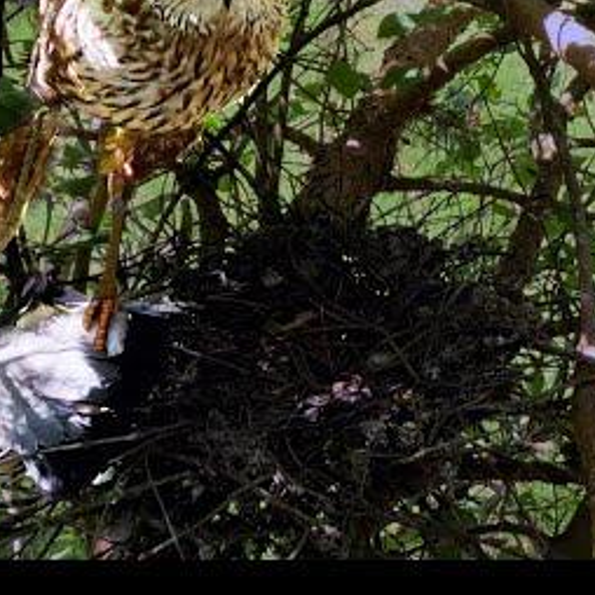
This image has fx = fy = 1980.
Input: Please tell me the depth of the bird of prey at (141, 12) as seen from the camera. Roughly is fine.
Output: Looks like 1058mm.
